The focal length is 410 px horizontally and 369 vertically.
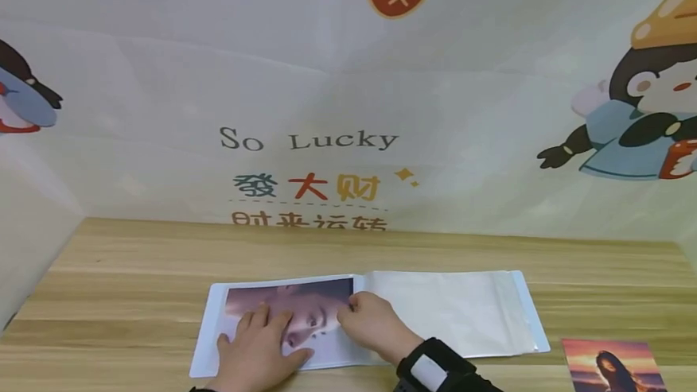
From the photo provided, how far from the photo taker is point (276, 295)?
596mm

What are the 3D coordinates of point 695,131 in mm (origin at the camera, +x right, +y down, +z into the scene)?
(426, -90, 459)

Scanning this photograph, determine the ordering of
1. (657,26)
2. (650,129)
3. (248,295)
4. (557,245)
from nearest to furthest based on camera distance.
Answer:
(657,26), (650,129), (248,295), (557,245)

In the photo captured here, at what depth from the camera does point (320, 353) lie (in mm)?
533

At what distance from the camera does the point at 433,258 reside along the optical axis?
2.084 feet

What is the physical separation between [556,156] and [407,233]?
282 mm

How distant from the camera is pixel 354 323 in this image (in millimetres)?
444

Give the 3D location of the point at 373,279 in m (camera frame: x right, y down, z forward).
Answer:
(0.037, 0.136, 0.599)

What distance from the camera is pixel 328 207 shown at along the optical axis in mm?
647

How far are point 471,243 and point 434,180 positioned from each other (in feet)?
0.558

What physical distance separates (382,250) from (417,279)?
8.5 cm

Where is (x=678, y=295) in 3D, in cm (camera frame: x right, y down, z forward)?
(52.0, 17.5, 57.9)

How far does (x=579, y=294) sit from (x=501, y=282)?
0.421ft

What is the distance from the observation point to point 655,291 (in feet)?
1.929

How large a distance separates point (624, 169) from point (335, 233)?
17.64 inches

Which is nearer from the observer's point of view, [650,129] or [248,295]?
[650,129]

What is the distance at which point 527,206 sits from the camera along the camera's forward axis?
604mm

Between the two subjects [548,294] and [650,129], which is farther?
[548,294]

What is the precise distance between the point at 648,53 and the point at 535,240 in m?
0.376

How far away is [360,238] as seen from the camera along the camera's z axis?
0.684 meters

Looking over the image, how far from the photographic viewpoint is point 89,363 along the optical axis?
0.536 m

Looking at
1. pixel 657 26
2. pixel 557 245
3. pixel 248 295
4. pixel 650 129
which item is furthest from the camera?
pixel 557 245
